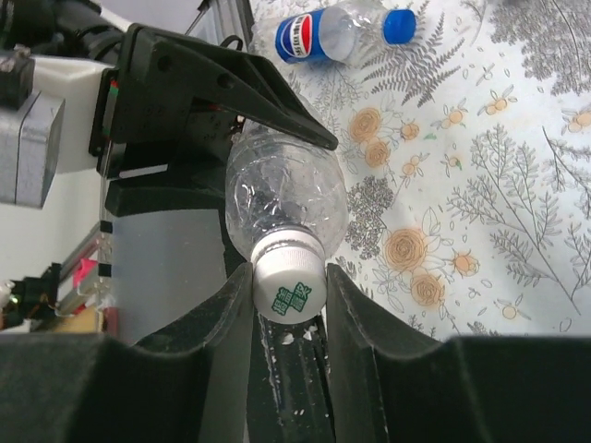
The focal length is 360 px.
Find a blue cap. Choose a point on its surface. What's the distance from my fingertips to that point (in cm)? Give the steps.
Where the fingertips would meet: pixel (292, 272), depth ≈ 14.9 cm
Blue cap: pixel (399, 25), depth ≈ 33.6 cm
Forward = object depth - fingertip depth = 33.6 - 14.9 = 18.7 cm
Right of the fingertips ≈ 9.8 cm
Down from the fingertips ≈ -20.6 cm
Total distance = √(forward² + right² + down²) = √(18.7² + 9.8² + (-20.6)²) = 29.5 cm
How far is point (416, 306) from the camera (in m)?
0.31
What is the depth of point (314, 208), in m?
0.18
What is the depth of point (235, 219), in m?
0.19
